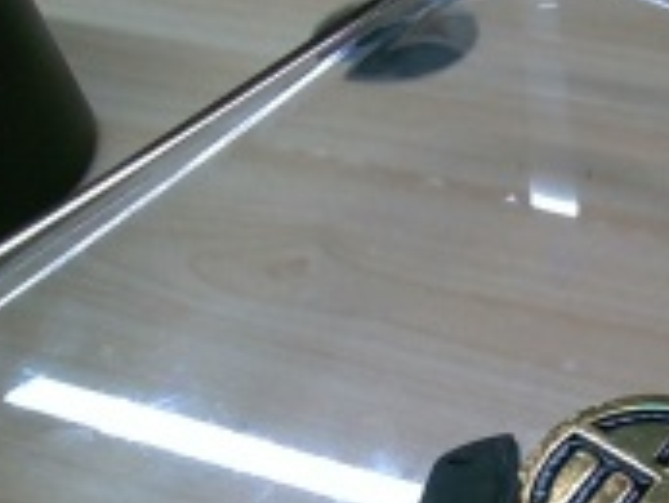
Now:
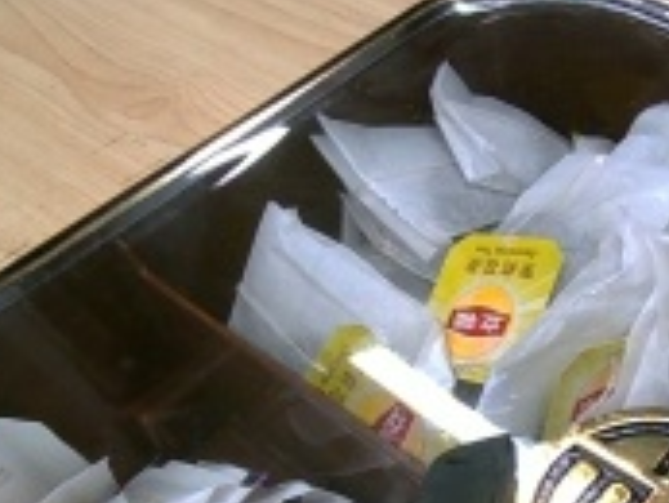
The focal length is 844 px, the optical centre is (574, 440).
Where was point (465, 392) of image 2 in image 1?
out of view
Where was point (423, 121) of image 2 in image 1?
out of view
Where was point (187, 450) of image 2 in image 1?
out of view
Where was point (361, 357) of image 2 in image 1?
out of view
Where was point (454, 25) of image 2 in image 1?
out of view
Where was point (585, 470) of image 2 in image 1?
moved
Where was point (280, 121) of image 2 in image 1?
out of view
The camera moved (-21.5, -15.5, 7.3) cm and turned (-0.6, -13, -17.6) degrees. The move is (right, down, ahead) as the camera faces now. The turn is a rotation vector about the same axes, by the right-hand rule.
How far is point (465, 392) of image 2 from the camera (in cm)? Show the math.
In image 1: out of view, so can't triangulate
Estimated depth ≈ 15.7 cm
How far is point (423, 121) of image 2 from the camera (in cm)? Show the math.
In image 1: out of view, so can't triangulate
Estimated depth ≈ 19.8 cm
